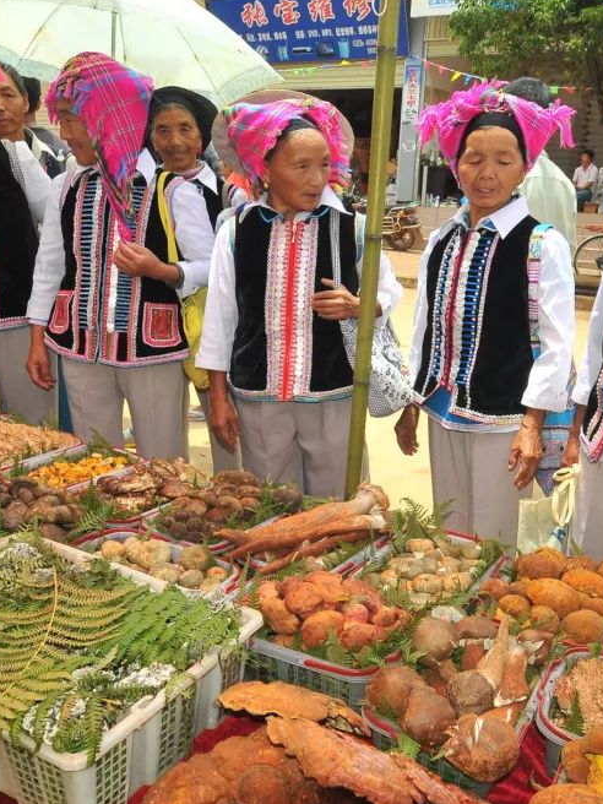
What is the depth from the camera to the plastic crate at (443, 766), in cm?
145.6
